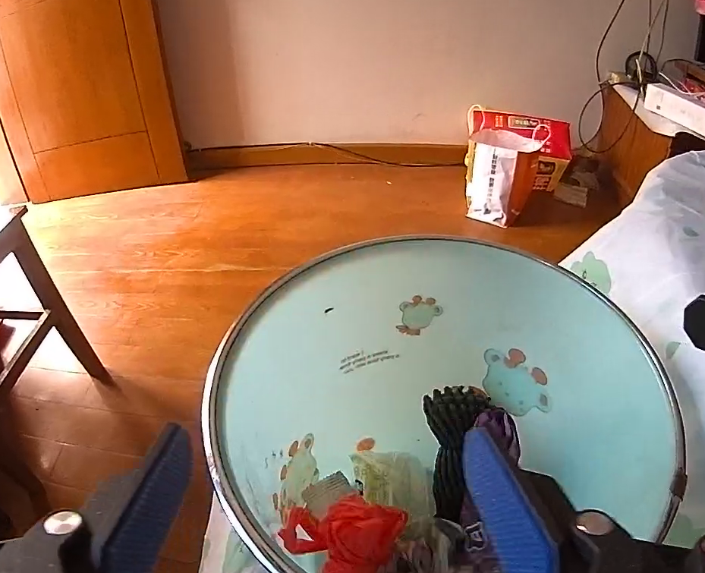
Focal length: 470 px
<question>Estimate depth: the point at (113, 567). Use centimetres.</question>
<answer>around 5.8 cm</answer>
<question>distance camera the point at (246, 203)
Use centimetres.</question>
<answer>around 154.4 cm</answer>
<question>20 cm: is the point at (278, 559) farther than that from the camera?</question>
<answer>no</answer>
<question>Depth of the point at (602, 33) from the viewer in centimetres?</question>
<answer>around 133.0 cm</answer>
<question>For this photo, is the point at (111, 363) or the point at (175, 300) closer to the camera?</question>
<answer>the point at (111, 363)</answer>
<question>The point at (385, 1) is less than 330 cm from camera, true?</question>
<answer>yes</answer>
